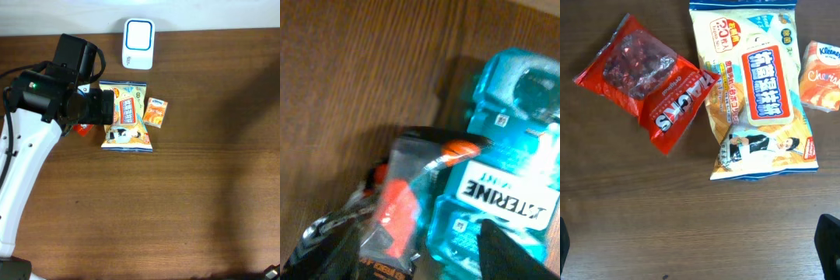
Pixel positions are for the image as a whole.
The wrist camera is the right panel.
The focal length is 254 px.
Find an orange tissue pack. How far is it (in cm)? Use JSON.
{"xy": [826, 76], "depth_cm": 29.9}
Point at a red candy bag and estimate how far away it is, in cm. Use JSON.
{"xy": [648, 84], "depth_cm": 30.3}
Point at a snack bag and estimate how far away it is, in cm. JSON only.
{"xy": [760, 89], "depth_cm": 29.1}
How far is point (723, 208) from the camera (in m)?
0.33
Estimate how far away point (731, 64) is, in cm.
30.2
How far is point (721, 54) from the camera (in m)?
0.30
